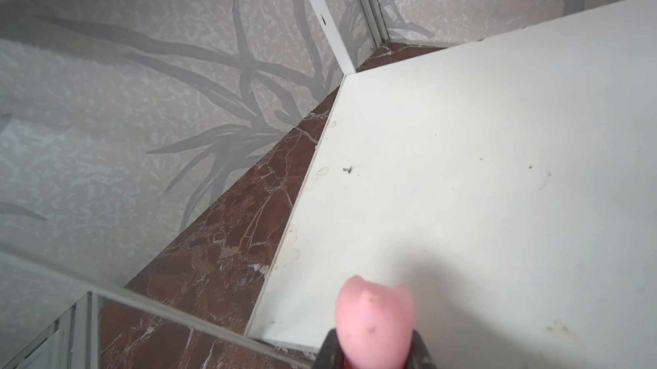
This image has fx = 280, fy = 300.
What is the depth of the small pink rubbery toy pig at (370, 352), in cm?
7.8
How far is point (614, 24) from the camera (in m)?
0.160
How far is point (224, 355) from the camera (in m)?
0.320
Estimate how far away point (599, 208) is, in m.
0.107
